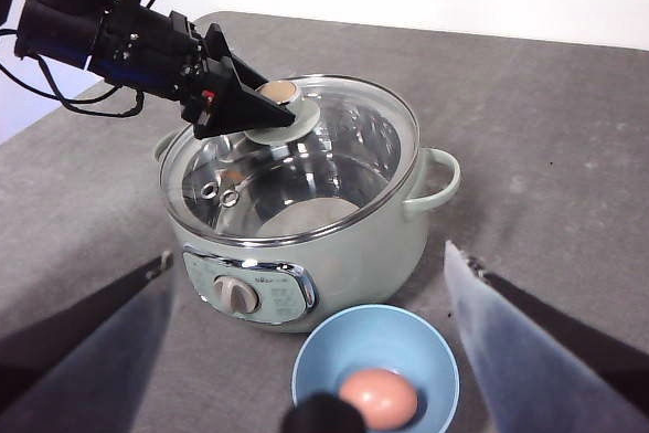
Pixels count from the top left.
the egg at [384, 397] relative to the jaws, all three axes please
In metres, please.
0.051 to the right; 0.215 down; 0.166 forward
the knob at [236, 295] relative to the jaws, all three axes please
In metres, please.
0.062 to the left; 0.162 down; 0.215 forward
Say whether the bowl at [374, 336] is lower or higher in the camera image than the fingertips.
lower
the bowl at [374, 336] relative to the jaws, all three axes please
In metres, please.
0.049 to the right; 0.205 down; 0.219 forward
